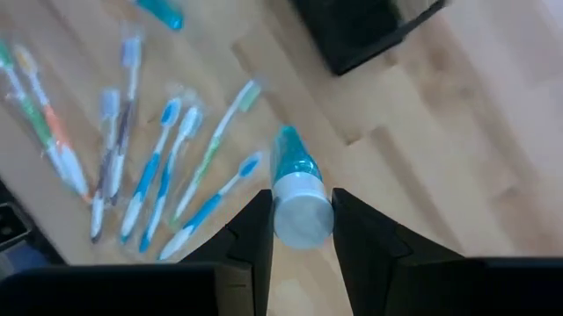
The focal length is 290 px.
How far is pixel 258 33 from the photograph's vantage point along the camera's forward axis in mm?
298

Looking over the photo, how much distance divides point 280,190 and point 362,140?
219 mm

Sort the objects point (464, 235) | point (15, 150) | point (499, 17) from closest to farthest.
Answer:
point (499, 17)
point (464, 235)
point (15, 150)

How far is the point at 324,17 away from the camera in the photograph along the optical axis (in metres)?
0.281

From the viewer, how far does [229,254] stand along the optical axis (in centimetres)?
6.1

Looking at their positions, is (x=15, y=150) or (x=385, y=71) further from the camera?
(x=15, y=150)

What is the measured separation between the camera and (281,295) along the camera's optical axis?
0.343 metres

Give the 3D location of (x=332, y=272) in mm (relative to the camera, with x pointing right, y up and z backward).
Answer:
(62, -137, -333)

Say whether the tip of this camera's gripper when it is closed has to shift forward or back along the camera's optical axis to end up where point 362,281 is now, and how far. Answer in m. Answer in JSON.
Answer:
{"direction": "back", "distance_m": 0.033}

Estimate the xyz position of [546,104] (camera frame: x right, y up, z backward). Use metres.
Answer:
(0.265, 0.051, -0.280)

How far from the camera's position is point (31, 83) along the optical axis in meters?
0.325

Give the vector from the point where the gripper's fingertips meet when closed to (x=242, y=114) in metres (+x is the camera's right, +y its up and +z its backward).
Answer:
(-0.051, 0.063, -0.201)

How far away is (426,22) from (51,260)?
1.703 feet

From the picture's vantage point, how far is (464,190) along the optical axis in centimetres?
30.4

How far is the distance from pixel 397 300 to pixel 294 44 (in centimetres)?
27.7

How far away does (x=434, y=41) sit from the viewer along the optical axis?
0.282 metres

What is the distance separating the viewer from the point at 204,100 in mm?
312

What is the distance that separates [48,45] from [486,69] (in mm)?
468

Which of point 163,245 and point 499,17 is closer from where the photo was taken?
point 499,17

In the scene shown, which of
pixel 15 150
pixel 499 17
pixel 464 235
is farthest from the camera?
pixel 15 150

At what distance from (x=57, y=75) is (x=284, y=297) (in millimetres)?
370

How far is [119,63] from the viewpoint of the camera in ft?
1.033

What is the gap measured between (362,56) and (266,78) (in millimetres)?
100

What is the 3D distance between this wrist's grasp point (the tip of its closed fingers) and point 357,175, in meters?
0.215

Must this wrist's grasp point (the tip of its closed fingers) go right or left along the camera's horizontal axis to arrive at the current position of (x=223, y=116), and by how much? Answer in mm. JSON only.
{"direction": "left", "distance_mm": 71}

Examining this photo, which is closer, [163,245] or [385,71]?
[385,71]

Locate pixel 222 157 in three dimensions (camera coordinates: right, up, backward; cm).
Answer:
(-6.4, -0.3, -31.9)
